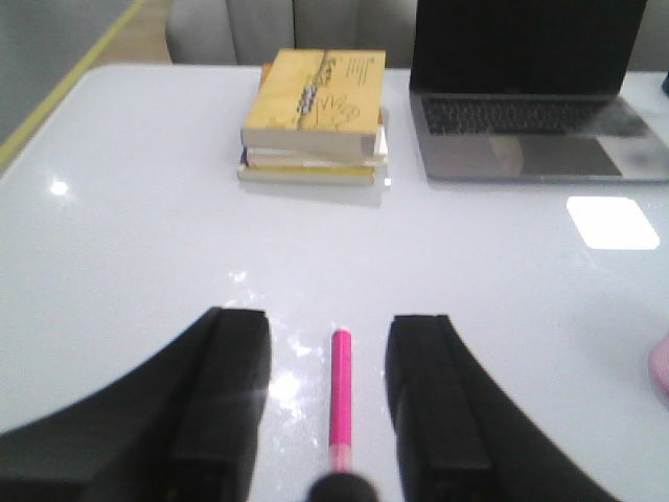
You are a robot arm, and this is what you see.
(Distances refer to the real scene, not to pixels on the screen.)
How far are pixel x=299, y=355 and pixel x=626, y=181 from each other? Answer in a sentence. I'd say 0.425m.
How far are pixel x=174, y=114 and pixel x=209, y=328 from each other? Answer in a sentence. I'd say 0.630m.
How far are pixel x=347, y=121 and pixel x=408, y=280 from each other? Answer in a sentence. I'd say 0.189m.
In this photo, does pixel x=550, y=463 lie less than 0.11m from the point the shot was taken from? yes
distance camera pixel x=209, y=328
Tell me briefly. Somewhere near 0.107m.
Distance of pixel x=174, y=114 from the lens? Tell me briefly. Close to 0.683m.
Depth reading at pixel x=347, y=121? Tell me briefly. Roughly 0.550m from the viewpoint.
